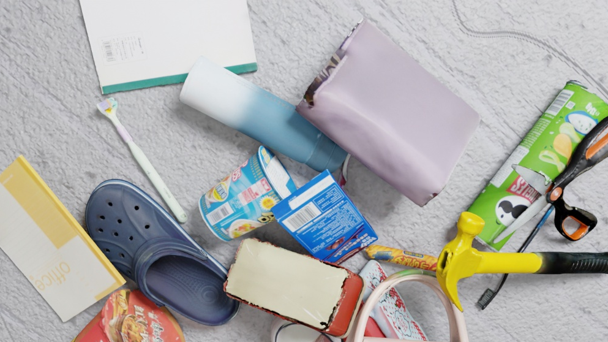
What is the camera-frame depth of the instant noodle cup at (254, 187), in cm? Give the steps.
Edge pixels: (211, 231), (285, 168)
True span across the view ≈ 12.7 cm
Apparent span = sqrt((285 - 211)^2 + (231 - 168)^2) = 97 px
Focal length ≈ 560 px
Distance = focal length * true span / apparent span = 560 * 12.7 / 97 = 73.3 cm
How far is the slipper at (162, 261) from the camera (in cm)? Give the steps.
Edge pixels: (92, 192), (227, 322)
True span across the view ≈ 25.0 cm
Apparent span = sqrt((227 - 92)^2 + (322 - 192)^2) = 187 px
Distance = focal length * true span / apparent span = 560 * 25.0 / 187 = 74.9 cm
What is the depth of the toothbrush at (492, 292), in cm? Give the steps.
Edge pixels: (554, 209), (479, 307)
True span across the view ≈ 17.5 cm
Apparent span = sqrt((554 - 479)^2 + (307 - 209)^2) = 123 px
Distance = focal length * true span / apparent span = 560 * 17.5 / 123 = 79.7 cm
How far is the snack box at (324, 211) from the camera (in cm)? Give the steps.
Edge pixels: (298, 189), (350, 257)
True span across the view ≈ 11.1 cm
Apparent span = sqrt((350 - 298)^2 + (257 - 189)^2) = 86 px
Distance = focal length * true span / apparent span = 560 * 11.1 / 86 = 72.3 cm
